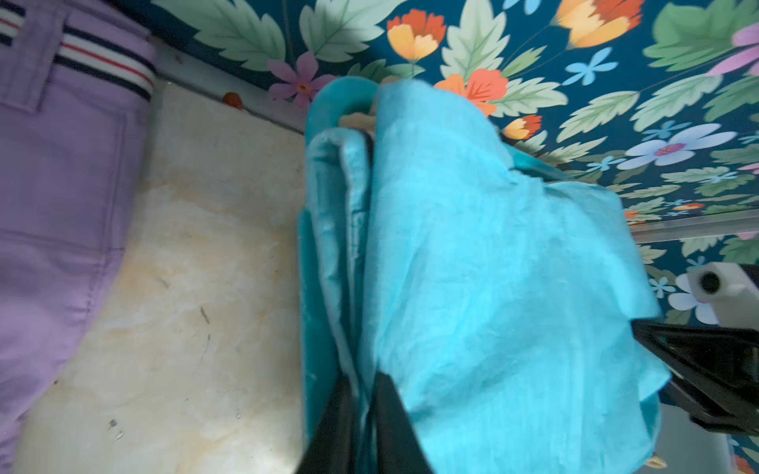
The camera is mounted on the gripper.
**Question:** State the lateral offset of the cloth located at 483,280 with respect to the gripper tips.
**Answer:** 60mm to the right.

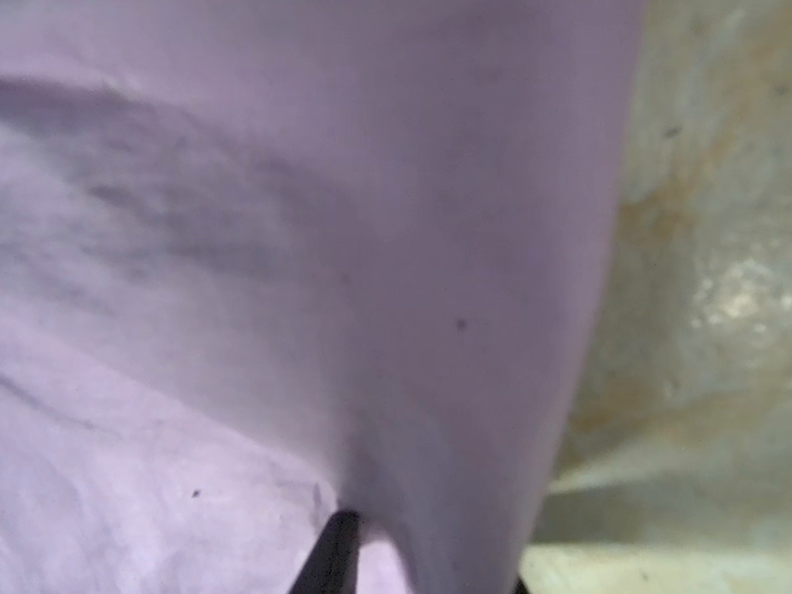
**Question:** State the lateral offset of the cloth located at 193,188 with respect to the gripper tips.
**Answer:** 32mm to the left.

